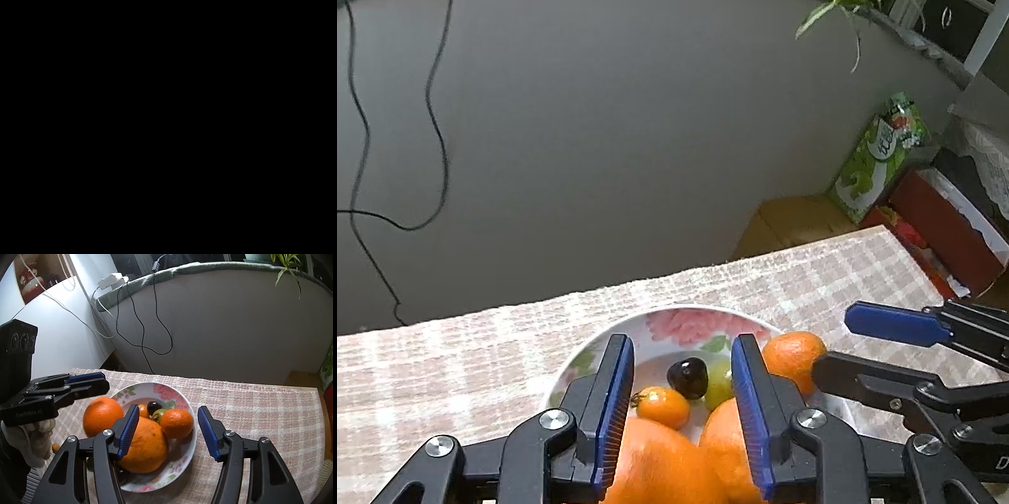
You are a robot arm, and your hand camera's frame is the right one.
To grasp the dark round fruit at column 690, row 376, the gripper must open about 2.2 centimeters.
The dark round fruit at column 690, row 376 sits 20.5 centimeters from the camera.
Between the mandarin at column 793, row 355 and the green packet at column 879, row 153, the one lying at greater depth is the green packet.
